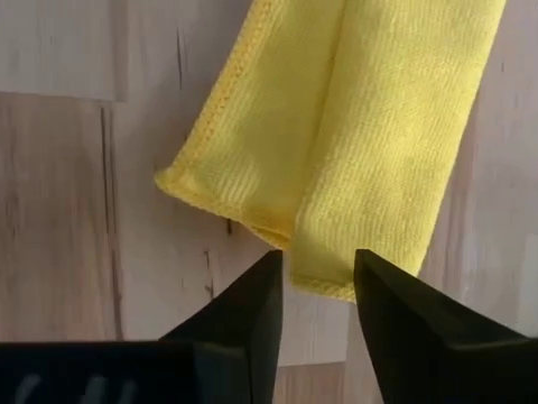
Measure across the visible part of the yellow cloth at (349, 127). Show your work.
Real span ≈ 9.1 cm
Edges: (215, 84), (453, 160)
Span in the image = √((453 - 215)² + (160 - 84)²) = 250 px
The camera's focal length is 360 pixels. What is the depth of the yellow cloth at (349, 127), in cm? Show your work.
Depth = focal length × real span / span in the image = 360 × 9.1 / 250 = 13.1 cm
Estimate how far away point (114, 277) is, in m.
0.13
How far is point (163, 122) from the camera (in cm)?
12.8
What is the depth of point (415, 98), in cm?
12.9
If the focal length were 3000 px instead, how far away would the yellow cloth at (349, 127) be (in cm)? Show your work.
Depth = focal length × real span / span in the image = 3000 × 9.1 / 250 = 109.2 cm
